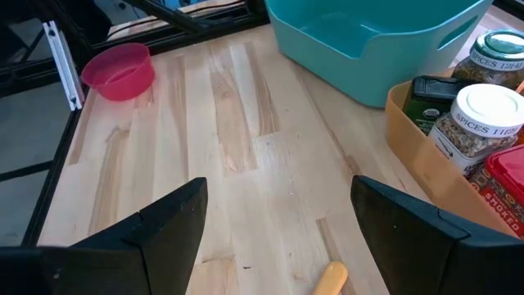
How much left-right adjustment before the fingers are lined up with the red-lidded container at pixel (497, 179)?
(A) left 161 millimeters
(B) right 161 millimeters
(B) right 161 millimeters
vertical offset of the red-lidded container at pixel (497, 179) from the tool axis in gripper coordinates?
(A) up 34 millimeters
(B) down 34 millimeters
(B) down 34 millimeters
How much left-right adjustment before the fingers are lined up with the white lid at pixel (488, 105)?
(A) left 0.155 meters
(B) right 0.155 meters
(B) right 0.155 meters
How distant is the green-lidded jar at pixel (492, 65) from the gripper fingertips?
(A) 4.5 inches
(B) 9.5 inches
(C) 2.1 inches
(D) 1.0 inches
(B) 9.5 inches
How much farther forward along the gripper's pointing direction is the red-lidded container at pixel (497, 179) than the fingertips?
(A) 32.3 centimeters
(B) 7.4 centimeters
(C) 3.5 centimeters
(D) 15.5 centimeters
(B) 7.4 centimeters
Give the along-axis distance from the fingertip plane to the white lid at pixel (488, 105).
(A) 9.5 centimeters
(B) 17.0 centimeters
(A) 9.5 centimeters
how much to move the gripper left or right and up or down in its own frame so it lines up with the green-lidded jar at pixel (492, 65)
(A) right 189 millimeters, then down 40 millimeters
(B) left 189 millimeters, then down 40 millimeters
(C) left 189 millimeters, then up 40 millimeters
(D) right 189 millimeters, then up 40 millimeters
(D) right 189 millimeters, then up 40 millimeters
